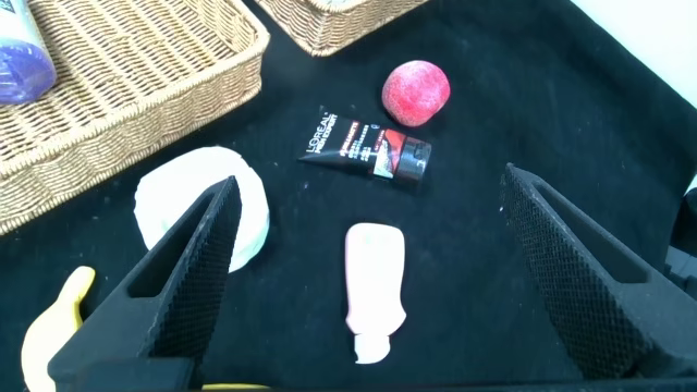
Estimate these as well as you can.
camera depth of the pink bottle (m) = 0.30
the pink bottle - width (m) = 0.05
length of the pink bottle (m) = 0.11
